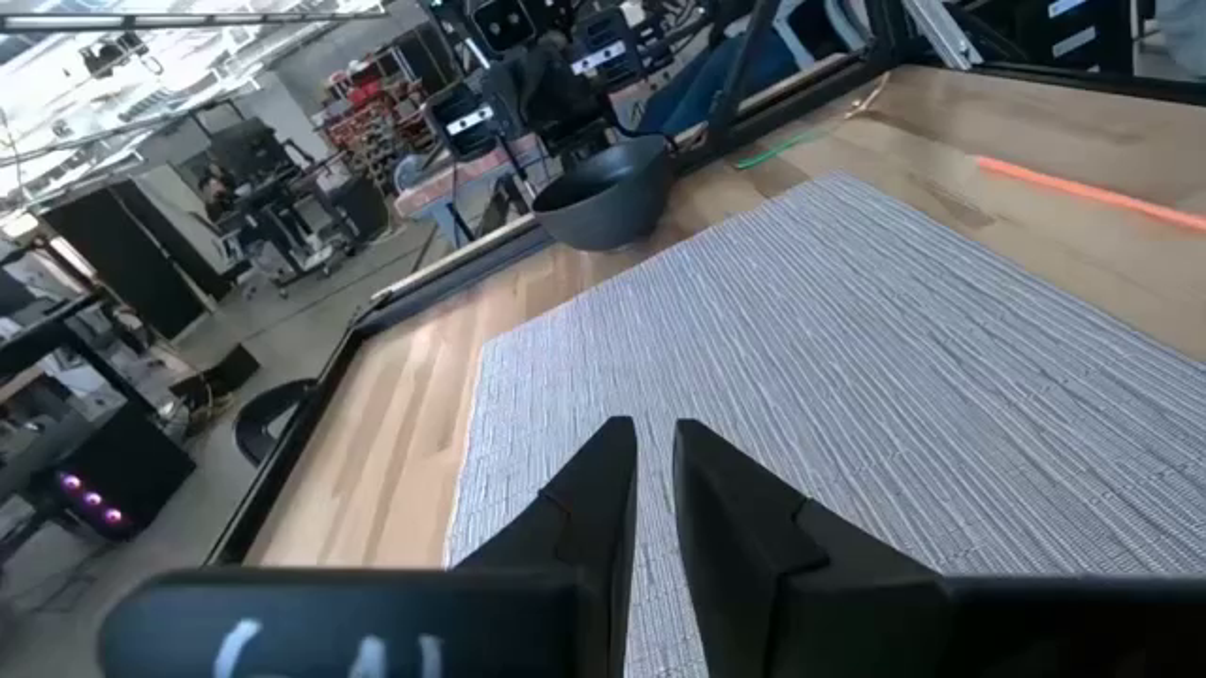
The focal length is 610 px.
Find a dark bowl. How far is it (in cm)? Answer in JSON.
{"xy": [600, 206], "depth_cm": 57.0}
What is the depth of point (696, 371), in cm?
39.5
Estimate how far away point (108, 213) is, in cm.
334.8
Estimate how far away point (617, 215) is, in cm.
58.5
